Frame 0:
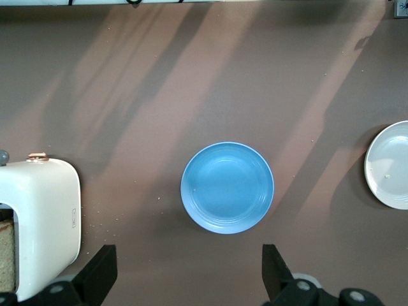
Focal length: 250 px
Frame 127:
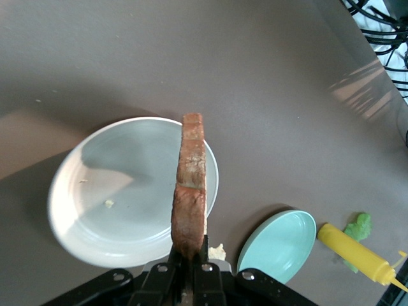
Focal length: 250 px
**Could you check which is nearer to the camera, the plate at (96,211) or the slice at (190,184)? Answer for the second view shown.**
The slice.

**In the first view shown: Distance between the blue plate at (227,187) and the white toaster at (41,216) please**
13.7 inches.

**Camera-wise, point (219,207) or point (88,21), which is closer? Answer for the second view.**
Point (88,21).

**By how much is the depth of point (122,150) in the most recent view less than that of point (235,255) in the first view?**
10.7 inches.

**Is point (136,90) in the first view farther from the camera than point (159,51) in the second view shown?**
Yes.

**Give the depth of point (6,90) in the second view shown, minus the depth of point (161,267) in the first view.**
-13.2 inches.

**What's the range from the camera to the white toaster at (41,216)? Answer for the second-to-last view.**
15.5 inches.

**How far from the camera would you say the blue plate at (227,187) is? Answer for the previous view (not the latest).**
21.5 inches.

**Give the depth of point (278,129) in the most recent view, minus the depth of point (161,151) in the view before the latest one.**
-5.3 inches.

